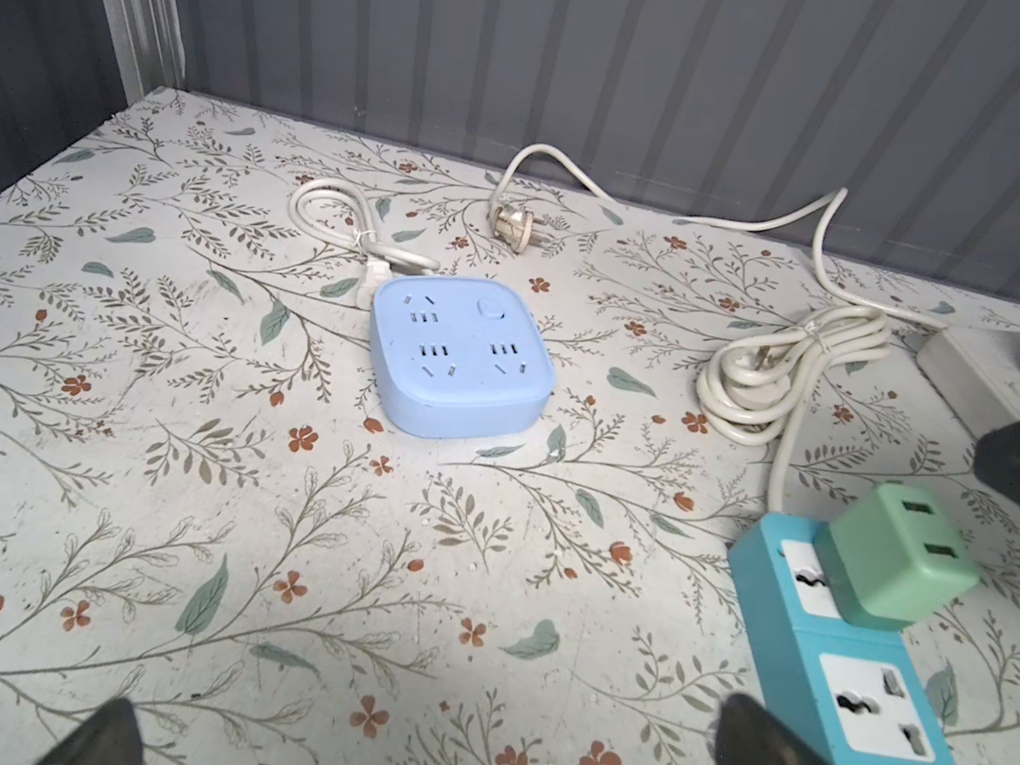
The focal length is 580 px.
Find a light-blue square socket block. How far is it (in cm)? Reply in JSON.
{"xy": [462, 362], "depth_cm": 31.7}
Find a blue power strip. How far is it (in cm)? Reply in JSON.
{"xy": [834, 670], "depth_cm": 23.4}
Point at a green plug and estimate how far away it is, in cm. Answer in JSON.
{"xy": [898, 566], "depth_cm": 22.3}
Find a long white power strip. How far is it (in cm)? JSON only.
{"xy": [972, 362], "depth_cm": 38.1}
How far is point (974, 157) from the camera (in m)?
0.47
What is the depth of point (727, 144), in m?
0.51
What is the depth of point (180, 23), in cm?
57.0
